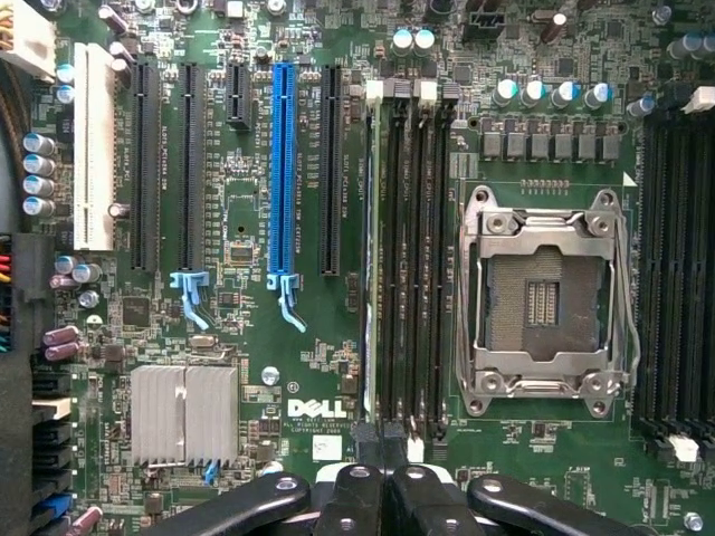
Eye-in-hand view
deeper object, pixel (623, 316) vs pixel (423, 491) ... pixel (623, 316)
viewer distance to the empty processor socket at (544, 299) (cm) ... 20
the motherboard at (245, 335) depth from viewpoint (cm) ... 20
pixel (398, 240) camera range (cm) ... 20
pixel (494, 237) distance from viewpoint (cm) ... 19
viewer distance to pixel (496, 108) (cm) ... 20
